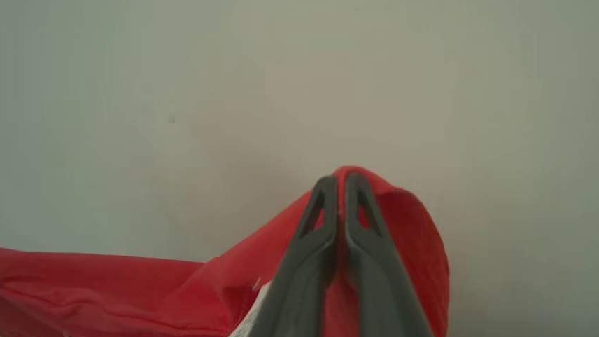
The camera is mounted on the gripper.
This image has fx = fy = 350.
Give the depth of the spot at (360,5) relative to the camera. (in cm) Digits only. 33.9
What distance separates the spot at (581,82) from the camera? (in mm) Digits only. 290
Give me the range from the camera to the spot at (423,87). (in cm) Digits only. 35.0
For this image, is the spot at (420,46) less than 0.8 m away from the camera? Yes.
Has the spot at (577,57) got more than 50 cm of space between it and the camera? No.
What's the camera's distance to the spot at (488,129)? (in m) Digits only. 0.346
